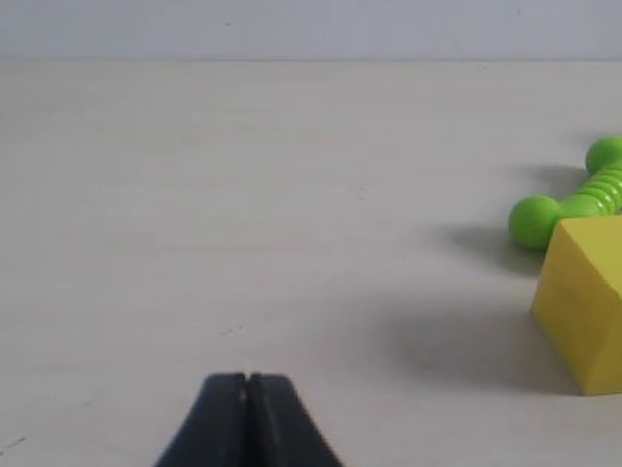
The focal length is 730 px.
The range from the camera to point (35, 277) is 16.2 inches.
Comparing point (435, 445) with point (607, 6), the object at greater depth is point (607, 6).
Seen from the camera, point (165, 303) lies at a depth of 15.7 inches.
